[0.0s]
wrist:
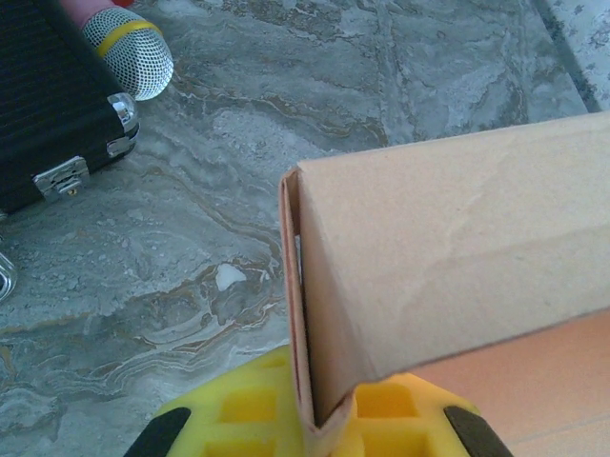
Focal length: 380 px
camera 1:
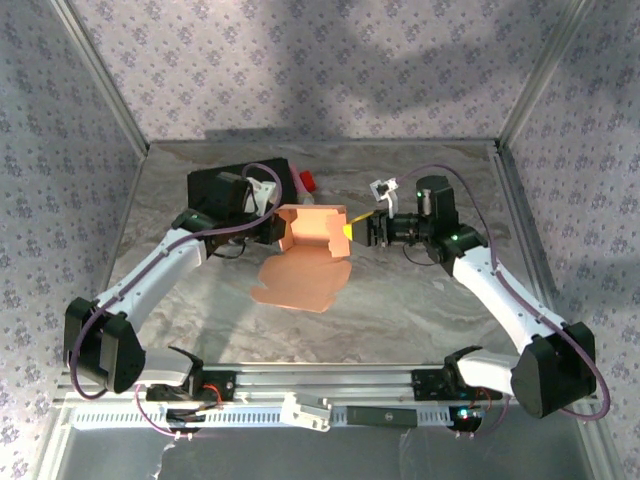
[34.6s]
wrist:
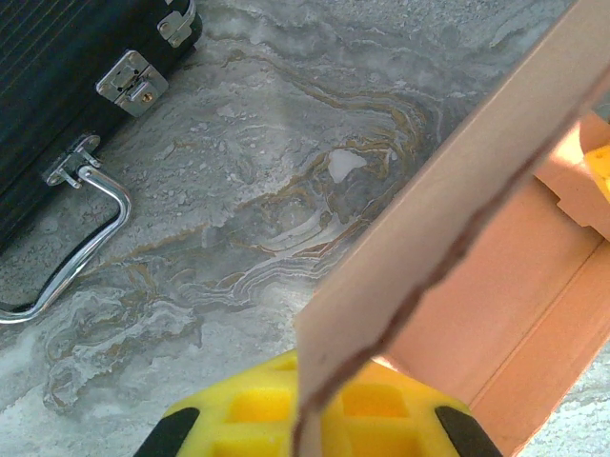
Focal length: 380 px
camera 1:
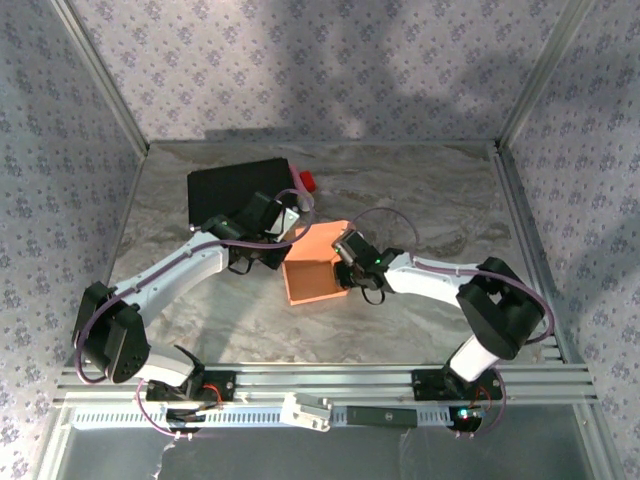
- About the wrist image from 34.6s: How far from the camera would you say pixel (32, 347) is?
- Around 221 mm
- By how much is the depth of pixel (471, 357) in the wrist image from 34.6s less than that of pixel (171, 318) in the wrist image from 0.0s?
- 50 mm
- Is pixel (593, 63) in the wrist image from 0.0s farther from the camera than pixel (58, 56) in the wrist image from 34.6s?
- Yep
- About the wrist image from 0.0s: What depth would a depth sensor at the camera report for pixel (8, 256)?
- Around 218 mm
